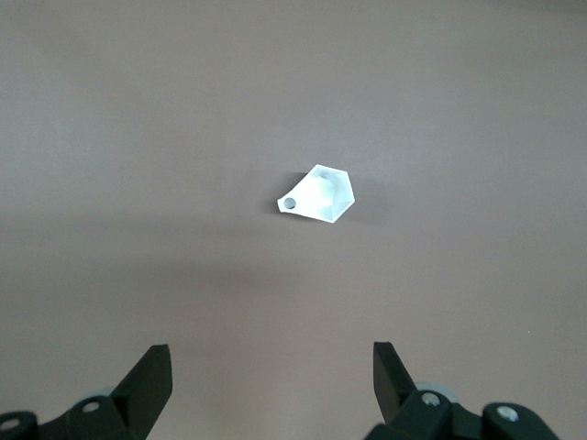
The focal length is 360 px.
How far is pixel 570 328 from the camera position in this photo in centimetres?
64.4

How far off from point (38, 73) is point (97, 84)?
0.325 ft

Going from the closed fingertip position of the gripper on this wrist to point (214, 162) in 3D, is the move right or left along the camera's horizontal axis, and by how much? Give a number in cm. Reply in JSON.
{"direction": "left", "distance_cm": 12.8}

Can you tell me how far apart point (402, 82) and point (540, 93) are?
0.239 m

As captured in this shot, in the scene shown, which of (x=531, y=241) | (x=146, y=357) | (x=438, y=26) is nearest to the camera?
(x=146, y=357)

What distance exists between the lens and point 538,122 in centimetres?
60.5

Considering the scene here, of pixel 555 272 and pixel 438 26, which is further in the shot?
pixel 555 272

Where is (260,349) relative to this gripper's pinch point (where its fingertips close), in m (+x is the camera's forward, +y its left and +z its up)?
(0.477, 0.052, -0.172)

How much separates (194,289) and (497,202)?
554 mm

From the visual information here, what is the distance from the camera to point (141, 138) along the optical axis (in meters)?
0.599

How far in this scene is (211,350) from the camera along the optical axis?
639mm

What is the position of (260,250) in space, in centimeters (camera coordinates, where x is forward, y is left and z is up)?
(62.2, 6.3, -5.1)

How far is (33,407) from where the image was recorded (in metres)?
0.644

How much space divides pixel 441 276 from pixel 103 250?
59.9 cm

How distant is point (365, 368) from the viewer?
2.123 feet

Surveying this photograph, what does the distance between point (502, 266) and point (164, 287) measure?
60.2 centimetres

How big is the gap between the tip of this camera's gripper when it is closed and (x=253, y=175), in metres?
0.469

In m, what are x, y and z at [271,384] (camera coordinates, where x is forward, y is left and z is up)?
(0.648, 0.045, -0.299)

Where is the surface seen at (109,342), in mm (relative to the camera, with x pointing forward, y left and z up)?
(635, 336, -218)

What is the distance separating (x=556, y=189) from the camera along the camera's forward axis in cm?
61.7

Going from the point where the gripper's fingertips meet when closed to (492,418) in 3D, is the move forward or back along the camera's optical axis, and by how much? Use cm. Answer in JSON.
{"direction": "back", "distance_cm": 6.9}

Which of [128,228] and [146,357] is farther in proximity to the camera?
[128,228]

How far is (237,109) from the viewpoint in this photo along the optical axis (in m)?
0.595

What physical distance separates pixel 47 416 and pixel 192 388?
10.67 inches

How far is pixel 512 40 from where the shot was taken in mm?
590

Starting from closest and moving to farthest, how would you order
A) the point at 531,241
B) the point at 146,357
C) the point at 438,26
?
the point at 146,357, the point at 438,26, the point at 531,241

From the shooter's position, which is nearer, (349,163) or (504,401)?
(349,163)
